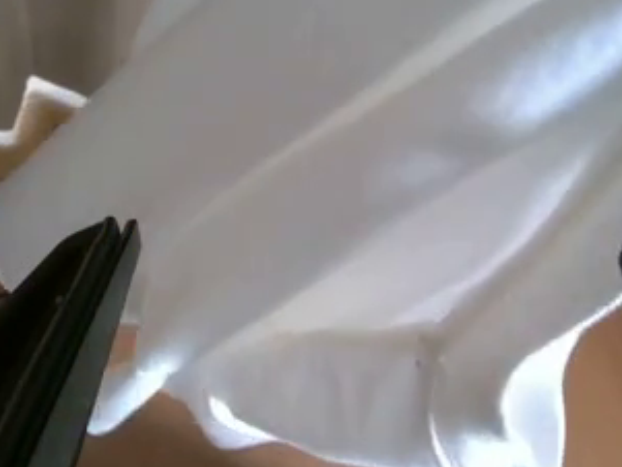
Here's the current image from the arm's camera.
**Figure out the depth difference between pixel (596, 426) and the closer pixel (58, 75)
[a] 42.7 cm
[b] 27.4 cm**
b

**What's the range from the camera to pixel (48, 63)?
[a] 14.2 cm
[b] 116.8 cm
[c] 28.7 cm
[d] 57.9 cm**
b

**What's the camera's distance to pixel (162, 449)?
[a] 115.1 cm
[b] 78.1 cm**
a

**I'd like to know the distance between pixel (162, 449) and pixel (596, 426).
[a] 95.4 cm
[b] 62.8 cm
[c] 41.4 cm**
a

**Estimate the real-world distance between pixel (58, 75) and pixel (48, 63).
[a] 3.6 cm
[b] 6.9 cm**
a

